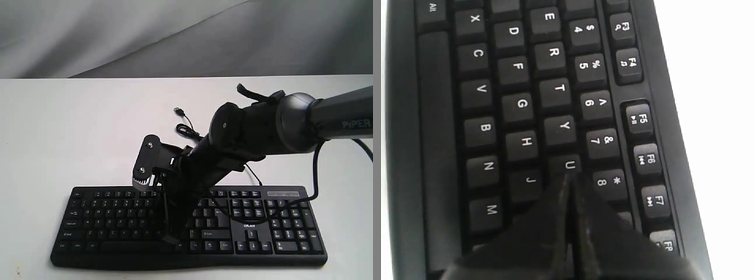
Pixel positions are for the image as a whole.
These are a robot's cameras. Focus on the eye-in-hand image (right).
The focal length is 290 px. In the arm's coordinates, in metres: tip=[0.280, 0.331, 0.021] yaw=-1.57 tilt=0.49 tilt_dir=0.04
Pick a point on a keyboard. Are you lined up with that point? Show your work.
Keyboard: pixel (438, 146)
Where the gripper would land: (570, 205)
Offset right in the image ≈ -0.063 m
Offset up in the image ≈ 0.026 m
Image right, in the arm's axes = (cos(yaw), sin(yaw)) = (cos(-1.57), sin(-1.57)) = (0.001, -1.000)
Image up, in the arm's axes = (-sin(yaw), cos(yaw)) = (1.000, 0.001)
Move = offset right · image right + offset up · image up = -0.063 · (0.001, -1.000) + 0.026 · (1.000, 0.001) = (0.026, 0.063) m
Goal = tip + move = (0.280, 0.331) + (0.026, 0.063) = (0.306, 0.394) m
Distance to move = √(0.026² + 0.063²) = 0.068 m
Lined up (within 0.02 m)? 0.068 ≥ 0.02, so no
